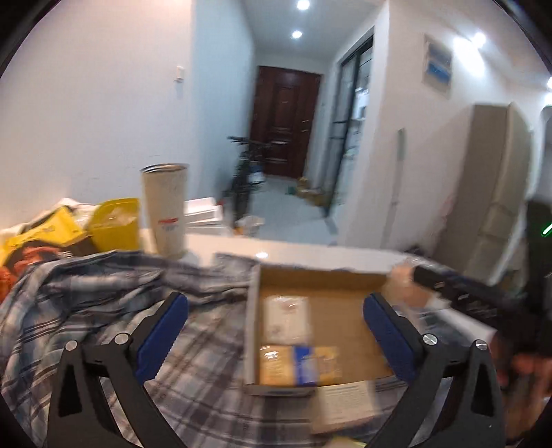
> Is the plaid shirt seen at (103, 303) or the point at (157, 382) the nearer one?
the point at (157, 382)
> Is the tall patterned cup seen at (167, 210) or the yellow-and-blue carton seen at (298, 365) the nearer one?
the yellow-and-blue carton
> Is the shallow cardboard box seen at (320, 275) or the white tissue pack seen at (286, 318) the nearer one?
the white tissue pack
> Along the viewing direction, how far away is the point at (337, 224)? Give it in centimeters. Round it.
244 centimeters
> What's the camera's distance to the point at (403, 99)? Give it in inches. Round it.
42 inches
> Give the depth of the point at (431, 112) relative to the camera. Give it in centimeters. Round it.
108 centimeters
